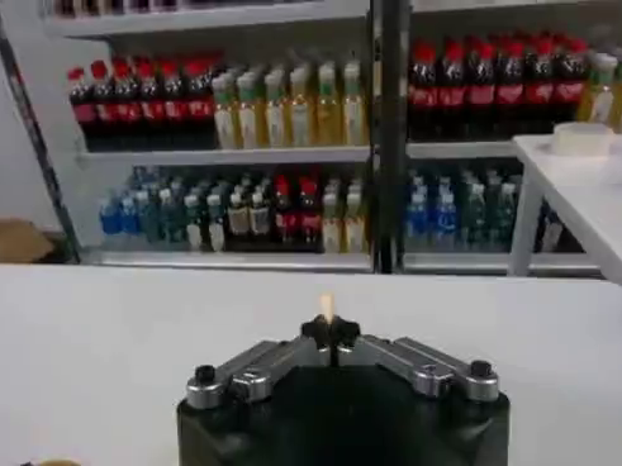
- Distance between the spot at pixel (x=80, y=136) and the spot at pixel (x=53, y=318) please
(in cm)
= 111
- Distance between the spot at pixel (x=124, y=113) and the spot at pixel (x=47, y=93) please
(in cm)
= 40
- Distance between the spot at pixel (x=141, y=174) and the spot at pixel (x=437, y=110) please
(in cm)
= 103
